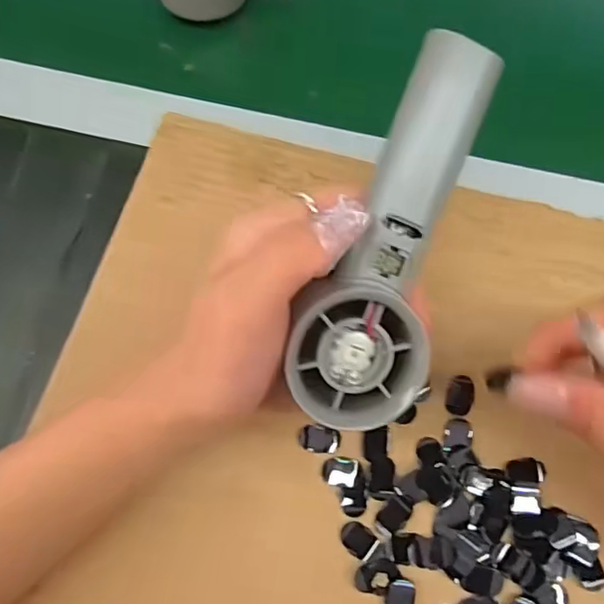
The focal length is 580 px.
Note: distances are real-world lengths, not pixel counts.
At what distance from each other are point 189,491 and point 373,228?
0.156m

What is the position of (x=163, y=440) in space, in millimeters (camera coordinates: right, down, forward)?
(-53, 55, 238)

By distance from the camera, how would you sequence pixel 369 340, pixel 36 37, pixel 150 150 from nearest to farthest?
pixel 369 340 < pixel 150 150 < pixel 36 37

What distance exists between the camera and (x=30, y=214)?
1.086 feet

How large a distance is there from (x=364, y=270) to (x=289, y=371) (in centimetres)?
5.0

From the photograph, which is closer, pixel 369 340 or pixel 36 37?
pixel 369 340

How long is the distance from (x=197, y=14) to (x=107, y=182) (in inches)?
4.96

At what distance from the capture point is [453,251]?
29.9cm

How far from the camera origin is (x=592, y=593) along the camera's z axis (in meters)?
0.249

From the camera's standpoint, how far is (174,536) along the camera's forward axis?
28.5cm

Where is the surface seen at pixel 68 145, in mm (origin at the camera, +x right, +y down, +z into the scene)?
(-128, -88, 344)

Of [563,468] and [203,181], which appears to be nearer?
[563,468]

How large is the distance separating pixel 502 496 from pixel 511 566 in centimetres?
3.1

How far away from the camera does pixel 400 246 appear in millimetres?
231

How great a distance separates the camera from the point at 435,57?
0.721ft

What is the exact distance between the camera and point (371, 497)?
0.892 feet

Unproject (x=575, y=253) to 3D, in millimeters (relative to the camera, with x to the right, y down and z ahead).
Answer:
(151, -27, 302)

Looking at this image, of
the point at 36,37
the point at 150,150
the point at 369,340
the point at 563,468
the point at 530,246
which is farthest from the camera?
the point at 36,37

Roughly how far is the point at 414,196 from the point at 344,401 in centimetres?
8.8

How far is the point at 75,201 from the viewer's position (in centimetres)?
33.2

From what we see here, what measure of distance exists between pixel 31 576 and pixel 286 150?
0.239 metres

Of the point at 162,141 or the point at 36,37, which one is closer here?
the point at 162,141

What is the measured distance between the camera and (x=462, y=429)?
27.7cm
